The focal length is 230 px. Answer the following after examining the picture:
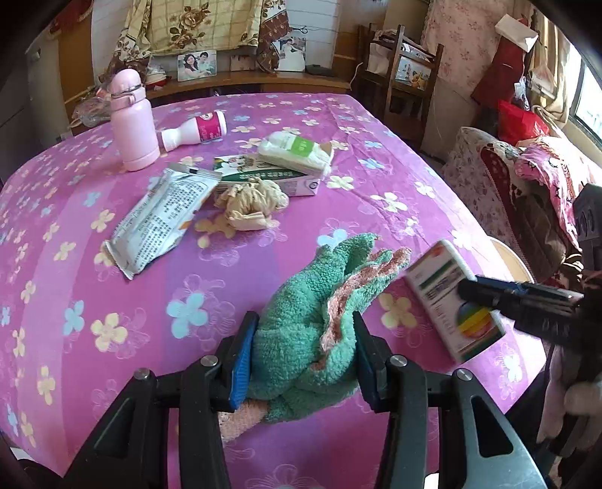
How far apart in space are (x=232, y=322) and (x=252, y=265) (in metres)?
0.055

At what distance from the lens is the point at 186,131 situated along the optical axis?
0.988ft

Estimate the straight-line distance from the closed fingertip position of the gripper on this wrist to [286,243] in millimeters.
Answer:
104

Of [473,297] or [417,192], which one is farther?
[417,192]

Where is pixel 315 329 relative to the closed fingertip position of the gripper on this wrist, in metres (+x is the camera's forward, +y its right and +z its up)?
(-0.035, 0.007, 0.004)

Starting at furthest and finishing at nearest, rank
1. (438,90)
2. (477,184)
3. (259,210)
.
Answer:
(438,90), (477,184), (259,210)

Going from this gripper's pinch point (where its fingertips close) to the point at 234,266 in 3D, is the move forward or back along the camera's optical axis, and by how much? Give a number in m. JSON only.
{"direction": "forward", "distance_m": 0.069}

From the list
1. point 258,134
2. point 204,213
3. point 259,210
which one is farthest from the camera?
point 258,134

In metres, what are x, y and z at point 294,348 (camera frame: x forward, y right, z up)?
(0.087, -0.002, -0.036)

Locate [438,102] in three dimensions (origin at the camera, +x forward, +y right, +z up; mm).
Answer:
(1123, 962, 1091)

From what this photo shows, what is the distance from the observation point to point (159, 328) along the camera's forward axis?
0.155 m

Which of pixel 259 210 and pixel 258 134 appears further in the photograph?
pixel 258 134

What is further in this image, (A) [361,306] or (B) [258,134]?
(B) [258,134]

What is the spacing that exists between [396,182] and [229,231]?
255mm

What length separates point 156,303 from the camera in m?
0.167

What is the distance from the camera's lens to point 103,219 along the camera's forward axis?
8.51 inches

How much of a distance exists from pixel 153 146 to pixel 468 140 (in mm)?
1056

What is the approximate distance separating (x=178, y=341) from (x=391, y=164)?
1.294ft

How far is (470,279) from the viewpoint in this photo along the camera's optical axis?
14.5 centimetres

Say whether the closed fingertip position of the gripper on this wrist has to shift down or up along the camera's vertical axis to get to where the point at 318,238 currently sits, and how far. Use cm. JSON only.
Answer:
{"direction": "up", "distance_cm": 5.5}

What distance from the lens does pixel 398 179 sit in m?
0.327

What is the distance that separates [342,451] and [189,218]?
0.238 metres

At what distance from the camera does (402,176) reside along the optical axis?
13.18 inches

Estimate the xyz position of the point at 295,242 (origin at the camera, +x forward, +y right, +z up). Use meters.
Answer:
(0.223, -0.005, 0.016)

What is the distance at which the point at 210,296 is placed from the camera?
179 mm

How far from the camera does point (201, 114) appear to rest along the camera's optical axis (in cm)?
44.0

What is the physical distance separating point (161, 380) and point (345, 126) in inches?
20.64
